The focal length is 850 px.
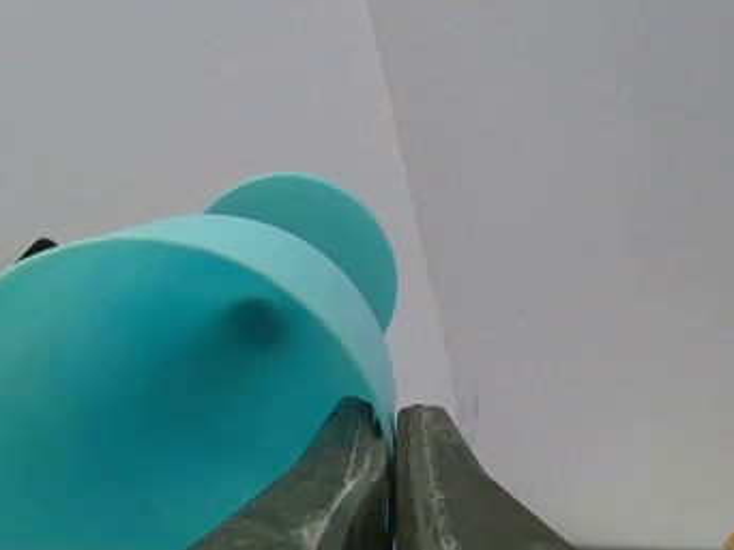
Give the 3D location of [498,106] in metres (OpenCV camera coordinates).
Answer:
(0.116, -0.147, 0.743)

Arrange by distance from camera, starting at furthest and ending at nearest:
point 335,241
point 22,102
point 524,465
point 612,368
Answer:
point 524,465, point 612,368, point 22,102, point 335,241

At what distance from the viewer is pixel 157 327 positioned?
13.3 centimetres

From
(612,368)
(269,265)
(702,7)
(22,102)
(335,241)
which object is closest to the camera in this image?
(269,265)

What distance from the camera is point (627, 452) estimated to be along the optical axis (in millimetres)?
773

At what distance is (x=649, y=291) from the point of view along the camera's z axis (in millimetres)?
690

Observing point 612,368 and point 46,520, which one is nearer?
point 46,520

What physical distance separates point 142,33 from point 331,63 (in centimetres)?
18.2

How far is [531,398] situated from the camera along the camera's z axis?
84.9cm

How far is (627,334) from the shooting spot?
2.375 ft

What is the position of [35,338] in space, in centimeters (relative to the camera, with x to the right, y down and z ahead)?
(-4.9, 1.0, 12.7)

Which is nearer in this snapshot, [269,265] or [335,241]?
[269,265]

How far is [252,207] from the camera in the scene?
28.9 cm

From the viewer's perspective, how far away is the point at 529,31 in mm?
689

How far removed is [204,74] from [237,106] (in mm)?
39

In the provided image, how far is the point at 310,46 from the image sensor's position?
2.550 feet

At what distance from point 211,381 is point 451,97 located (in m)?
0.68

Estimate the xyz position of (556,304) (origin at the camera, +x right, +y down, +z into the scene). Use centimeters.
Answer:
(17.7, 2.7, 77.6)

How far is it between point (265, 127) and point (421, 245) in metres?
0.22

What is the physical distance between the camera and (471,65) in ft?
2.46

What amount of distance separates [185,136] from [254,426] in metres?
0.60

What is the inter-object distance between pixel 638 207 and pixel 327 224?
17.78 inches

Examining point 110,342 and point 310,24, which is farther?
point 310,24
